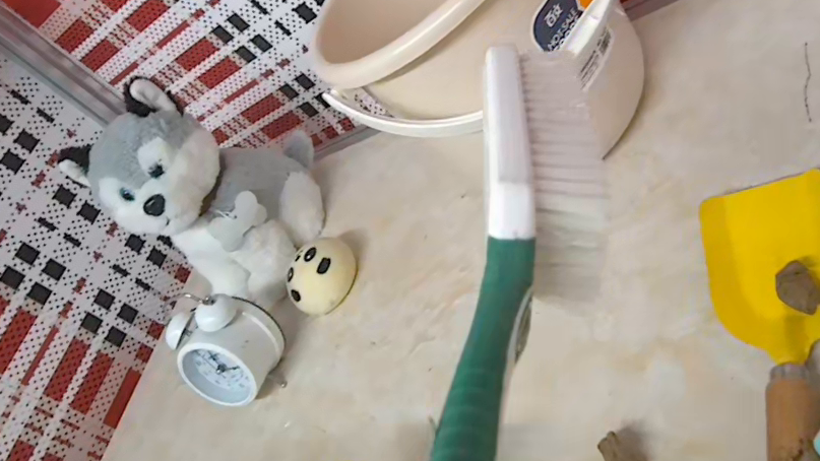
(1) Ranked by vertical place in the image, with rank 1 nearest the top edge, which of the clock or the plush dog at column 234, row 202 has the higher-numbered rank?
Solution: the clock
(2) Would taping a card over the left half of the image leave the plush dog mostly uncovered?
Solution: no
(3) Turn the image a quarter turn anticlockwise: which of the plush dog or the clock is then nearer the left-hand edge?
Solution: the plush dog
